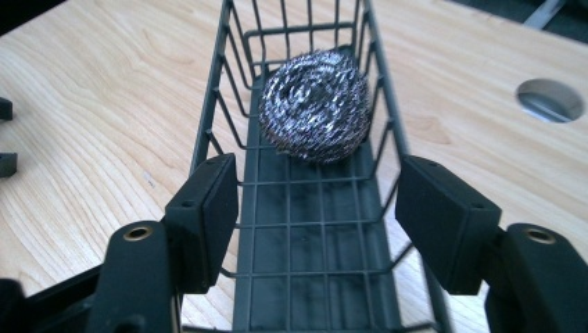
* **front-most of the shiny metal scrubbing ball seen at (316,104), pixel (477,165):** The shiny metal scrubbing ball seen at (316,104)
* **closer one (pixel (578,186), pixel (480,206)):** Pixel (480,206)
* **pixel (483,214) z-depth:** 7 cm
